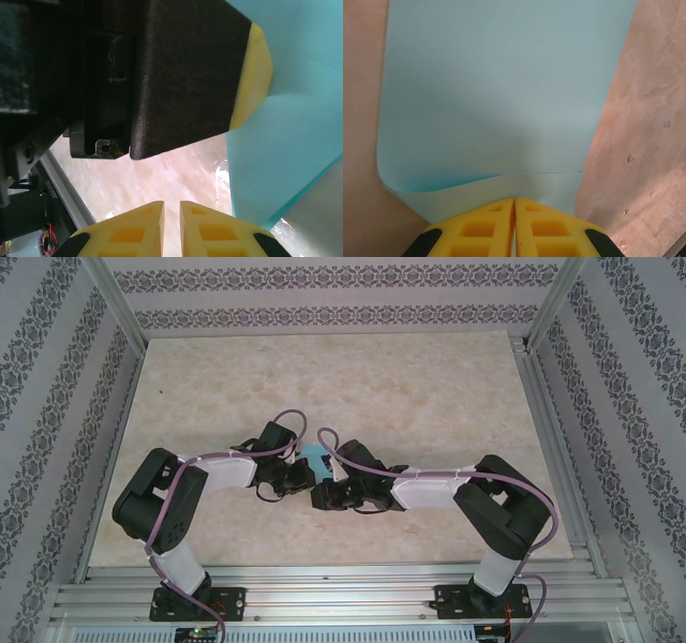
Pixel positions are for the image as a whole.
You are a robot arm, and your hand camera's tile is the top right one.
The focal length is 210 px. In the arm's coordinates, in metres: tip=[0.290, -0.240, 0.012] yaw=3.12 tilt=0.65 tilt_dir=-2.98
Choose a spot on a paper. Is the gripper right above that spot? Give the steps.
Paper: at (504, 96)
Going straight down, the gripper lands at: (512, 206)
Offset right in the picture ≈ -0.004 m
Offset up in the picture ≈ 0.050 m
Picture right, in the arm's axes = (cos(yaw), sin(yaw)) = (cos(3.12), sin(3.12)) = (-1.000, 0.022)
Picture up, in the arm's axes = (-sin(yaw), cos(yaw)) = (-0.022, -1.000)
Move = offset right × picture right + offset up × picture up = -0.004 × (-1.000, 0.022) + 0.050 × (-0.022, -1.000) = (0.003, -0.050) m
Target = tip + move = (0.290, -0.240) + (0.003, -0.050) = (0.293, -0.290) m
Distance to move = √(0.003² + (-0.050)²) = 0.050 m
Lined up (within 0.02 m)? 0.050 ≥ 0.02, so no
